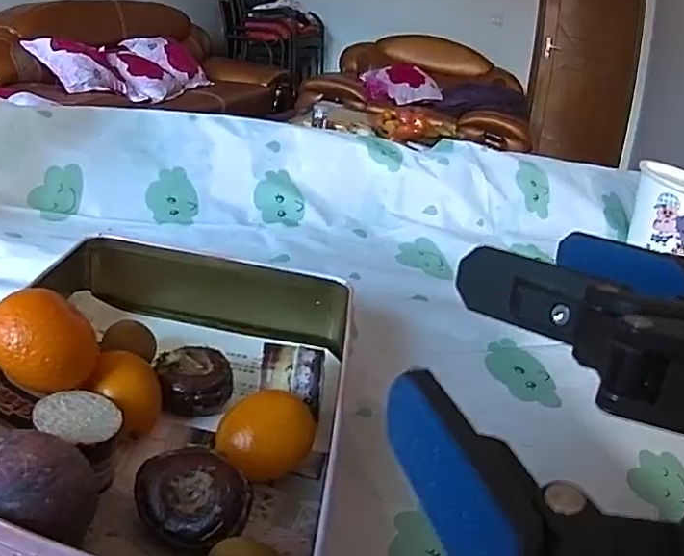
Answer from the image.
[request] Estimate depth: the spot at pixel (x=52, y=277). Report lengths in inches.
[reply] Roughly 10.4 inches.
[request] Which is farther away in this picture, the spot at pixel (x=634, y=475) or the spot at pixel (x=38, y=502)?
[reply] The spot at pixel (x=634, y=475) lies farther out.
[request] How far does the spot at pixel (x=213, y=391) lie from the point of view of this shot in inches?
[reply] Approximately 9.9 inches.
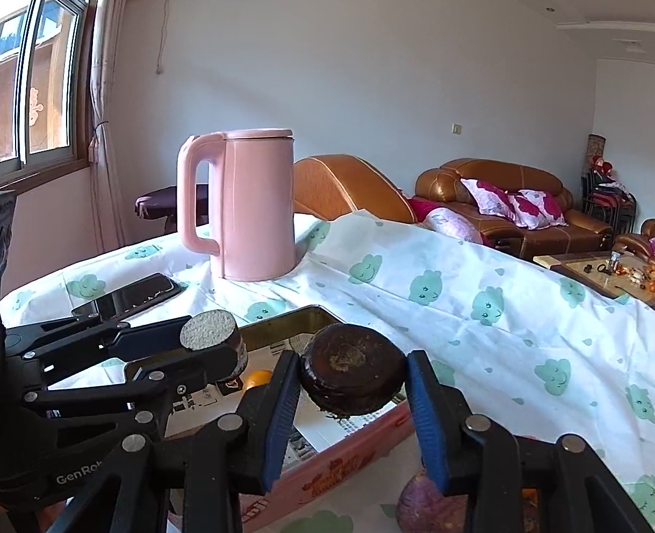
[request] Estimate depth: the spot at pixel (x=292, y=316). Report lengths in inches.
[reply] Roughly 12.4 inches.
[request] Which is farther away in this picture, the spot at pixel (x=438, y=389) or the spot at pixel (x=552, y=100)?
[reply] The spot at pixel (x=552, y=100) lies farther out.
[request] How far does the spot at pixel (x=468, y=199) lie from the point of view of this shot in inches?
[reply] Approximately 95.1 inches.
